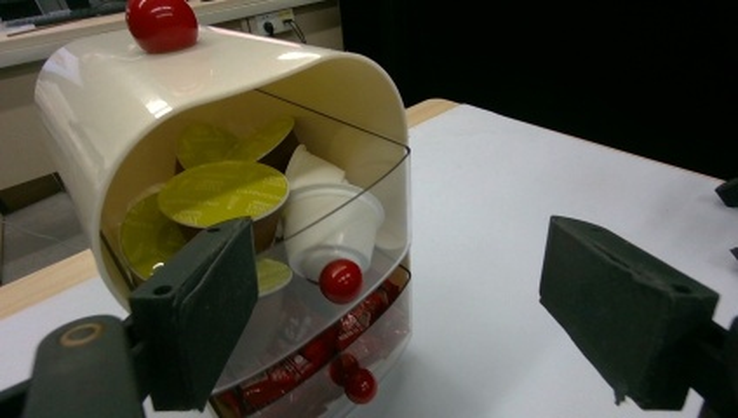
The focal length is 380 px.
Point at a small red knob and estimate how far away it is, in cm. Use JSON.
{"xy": [338, 281], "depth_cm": 14.0}
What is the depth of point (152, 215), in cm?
16.7
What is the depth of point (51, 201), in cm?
179.4
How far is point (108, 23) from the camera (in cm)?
119.3
